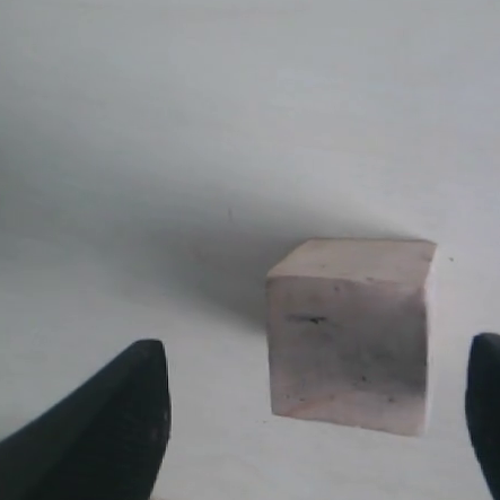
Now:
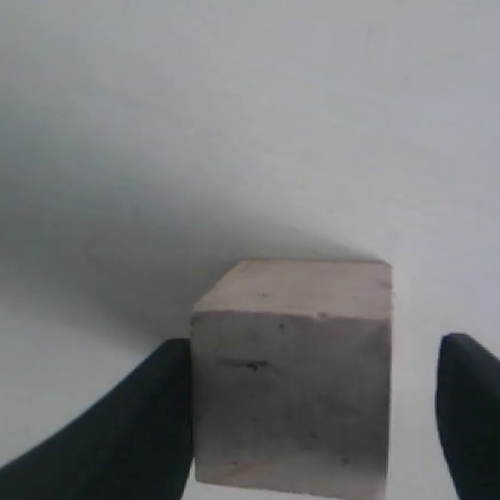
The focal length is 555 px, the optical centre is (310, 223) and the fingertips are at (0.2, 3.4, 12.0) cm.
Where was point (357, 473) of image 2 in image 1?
[400, 411]
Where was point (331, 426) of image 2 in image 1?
[377, 370]
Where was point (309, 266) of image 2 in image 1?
[366, 244]
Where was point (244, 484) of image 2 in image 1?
[309, 417]
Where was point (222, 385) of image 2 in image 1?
[291, 336]
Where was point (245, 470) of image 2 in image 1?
[310, 405]
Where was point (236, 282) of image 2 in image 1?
[302, 255]
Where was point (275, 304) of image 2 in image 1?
[332, 271]
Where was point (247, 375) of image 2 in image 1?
[310, 327]
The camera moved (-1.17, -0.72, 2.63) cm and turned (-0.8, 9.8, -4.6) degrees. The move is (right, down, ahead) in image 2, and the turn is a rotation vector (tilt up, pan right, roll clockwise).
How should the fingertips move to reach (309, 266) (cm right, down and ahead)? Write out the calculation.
Match in image 1: (366, 244)
Lens distortion: small
With the camera's turn undone = (366, 244) rotated by (0.8, -9.8, 4.6) degrees = (269, 237)
Parallax in x = 269 - 309 = -40 px
Pixels from centre = 269 - 310 = -41 px
Depth = (focal length * move right - pixels from centre * move ahead) / parallax = (555 * (-1.17) - (-41) * 2.63) / (-40) = (-649.35 - (-107.83)) / (-40) = -541.52 / (-40) = 13.5 cm
Right of the camera = (x - centre x) * depth / focal length = (309 - 310) * 13.5 / 555 = 0.0 cm
Down from the camera = (y - centre y) * depth / focal length = (266 - 223) * 13.5 / 555 = 1.0 cm
Offset = (right, down, depth) - fingertips = (0.0, 1.0, 13.5) - (0.2, 3.4, 12.0) = (-0.2, -2.4, 1.5) cm
Between the fingers? no
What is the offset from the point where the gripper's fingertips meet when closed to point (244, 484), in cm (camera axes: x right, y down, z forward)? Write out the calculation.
Match in image 1: (309, 417)
Lens distortion: small
With the camera's turn undone = (309, 417) rotated by (0.8, -9.8, 4.6) degrees = (198, 407)
Parallax in y = 407 - 484 = -77 px
Pixels from centre = 407 - 223 = 184 px
Depth = (focal length * move down - pixels from centre * move ahead) / parallax = (555 * (-0.72) - 184 * 2.63) / (-77) = (-399.6 - 483.92) / (-77) = -883.52 / (-77) = 11.5 cm
Right of the camera = (x - centre x) * depth / focal length = (244 - 310) * 11.5 / 555 = -1.4 cm
Down from the camera = (y - centre y) * depth / focal length = (484 - 223) * 11.5 / 555 = 5.4 cm
Offset = (right, down, depth) - fingertips = (-1.4, 5.4, 11.5) - (0.2, 3.4, 12.0) = (-1.6, 2.0, -0.5) cm
Between the fingers? maybe
